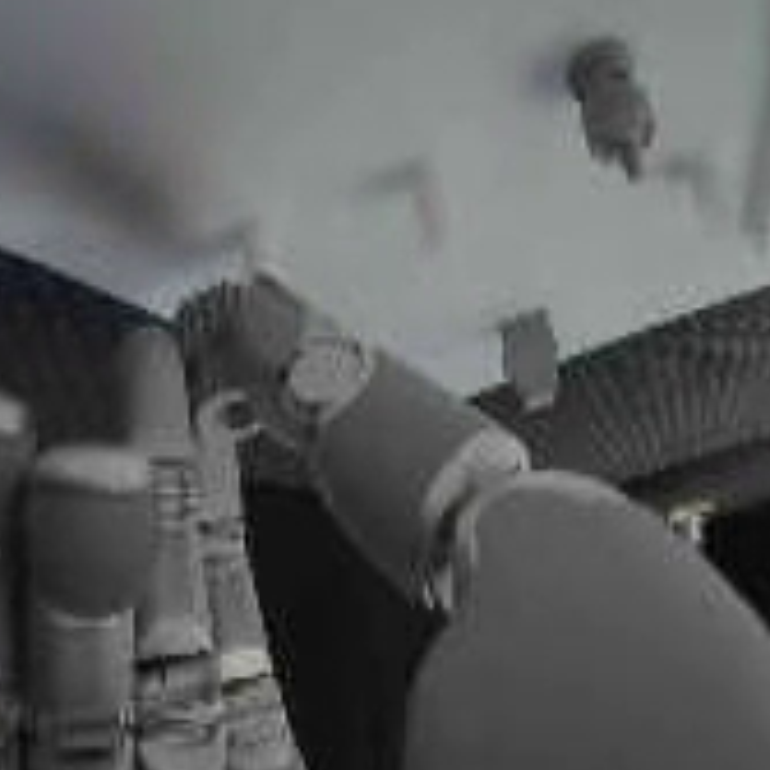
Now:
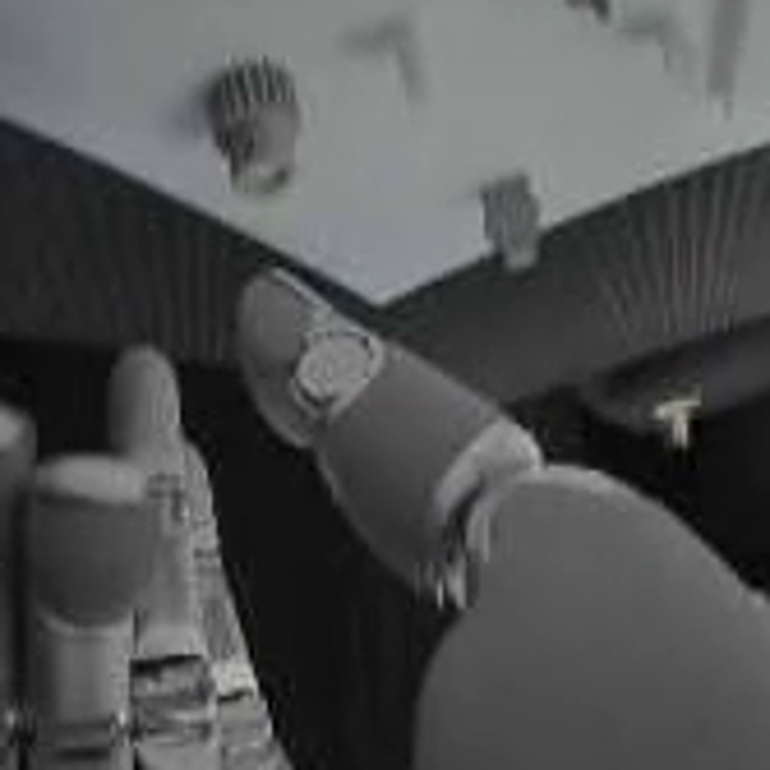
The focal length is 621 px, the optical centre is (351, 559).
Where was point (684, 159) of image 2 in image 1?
[710, 294]
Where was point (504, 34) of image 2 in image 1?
[530, 178]
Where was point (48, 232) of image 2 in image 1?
[54, 351]
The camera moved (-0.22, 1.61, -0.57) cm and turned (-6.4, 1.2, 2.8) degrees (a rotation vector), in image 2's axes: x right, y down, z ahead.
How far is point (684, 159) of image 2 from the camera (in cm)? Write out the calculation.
In image 1: (710, 294)
Lens distortion: too large to triangulate
Estimated depth ~ 20.9 cm
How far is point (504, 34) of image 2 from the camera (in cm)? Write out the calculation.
In image 1: (530, 178)
Lens distortion: too large to triangulate
Estimated depth ~ 13.3 cm
